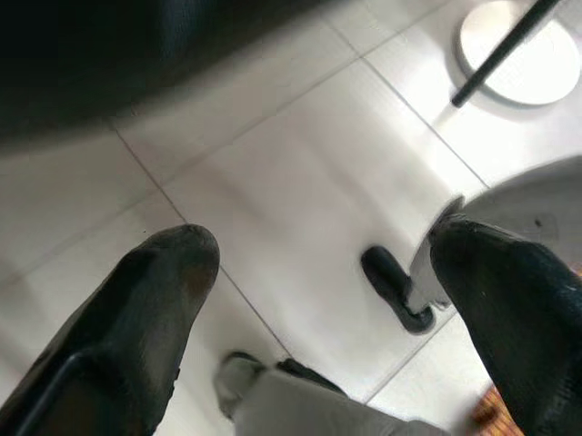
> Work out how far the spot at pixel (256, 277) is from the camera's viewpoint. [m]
Estimated at 0.67m.
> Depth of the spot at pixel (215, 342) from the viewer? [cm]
It's 62cm away.
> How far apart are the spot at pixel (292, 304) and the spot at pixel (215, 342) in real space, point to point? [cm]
Around 15cm.
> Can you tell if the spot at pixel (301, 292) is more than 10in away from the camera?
yes
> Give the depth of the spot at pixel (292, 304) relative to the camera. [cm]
Roughly 66cm from the viewpoint.
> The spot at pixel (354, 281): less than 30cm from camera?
no
